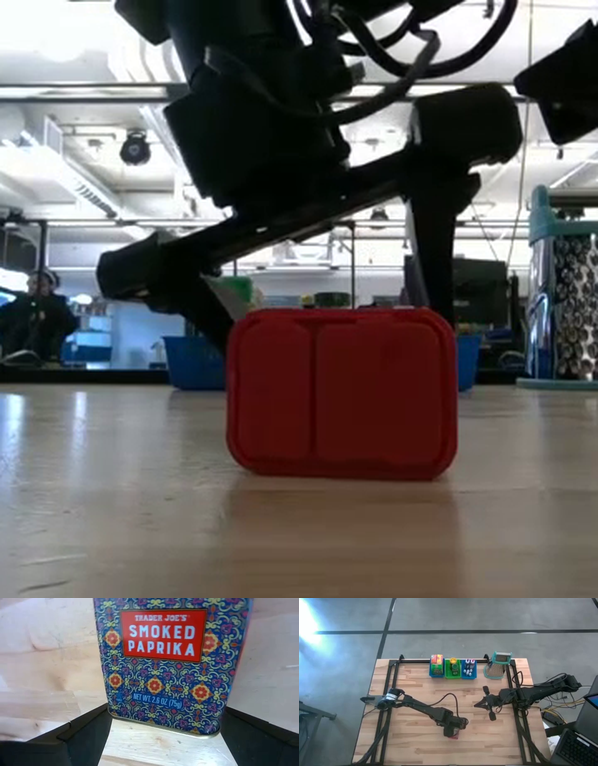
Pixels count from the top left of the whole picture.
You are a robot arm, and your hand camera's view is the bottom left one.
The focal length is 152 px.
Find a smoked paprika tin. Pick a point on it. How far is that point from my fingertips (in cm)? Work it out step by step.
Where the fingertips would meet: at (164, 709), depth ≈ 11.0 cm
Smoked paprika tin: at (169, 668), depth ≈ 7.3 cm
Forward = object depth - fingertip depth = 7.3 - 11.0 = -3.7 cm
Right of the fingertips ≈ -0.1 cm
Down from the fingertips ≈ -2.6 cm
Distance = sqrt(forward^2 + right^2 + down^2) = sqrt((-3.7)^2 + (-0.1)^2 + (-2.6)^2) = 4.5 cm
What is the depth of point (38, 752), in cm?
4.5
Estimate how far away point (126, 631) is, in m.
0.072
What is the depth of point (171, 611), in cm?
6.2
